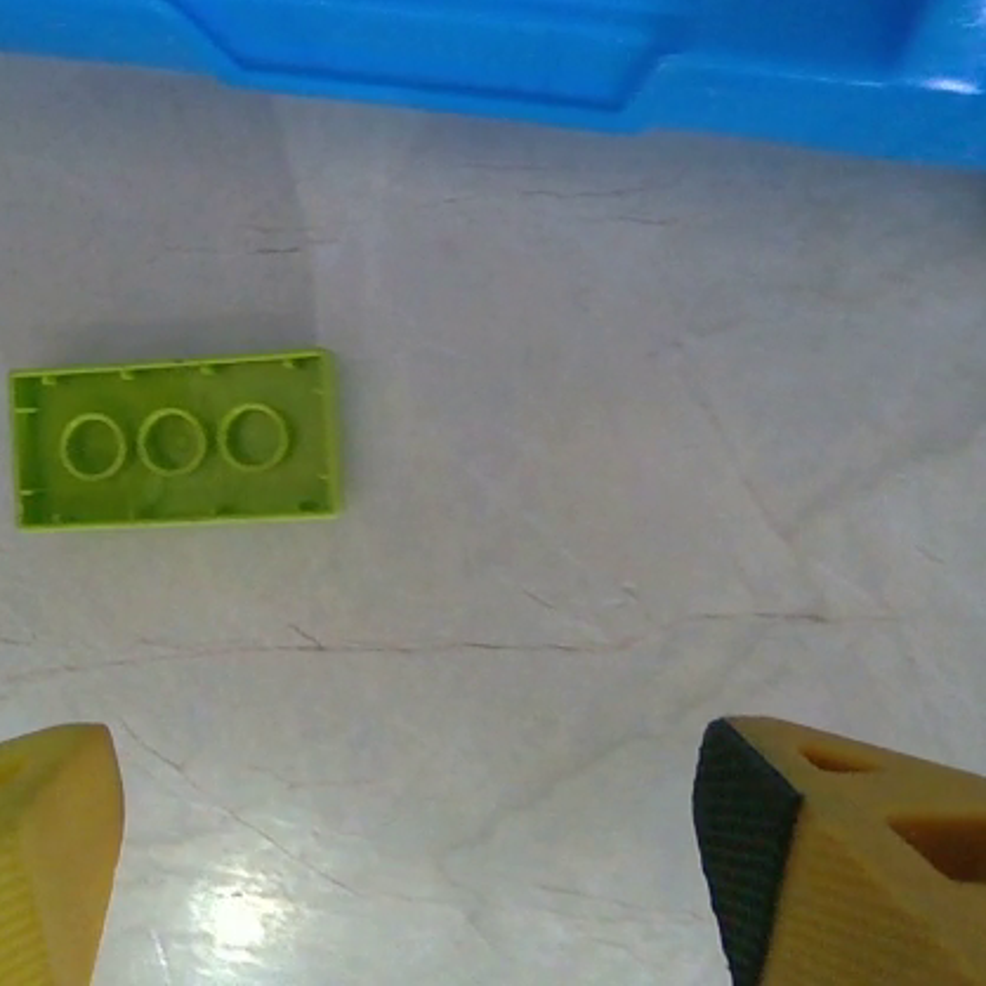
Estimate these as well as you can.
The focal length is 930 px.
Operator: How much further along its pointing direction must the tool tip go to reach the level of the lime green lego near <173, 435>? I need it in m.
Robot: ~0.092 metres
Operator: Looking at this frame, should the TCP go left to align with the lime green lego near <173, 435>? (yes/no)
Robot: Yes
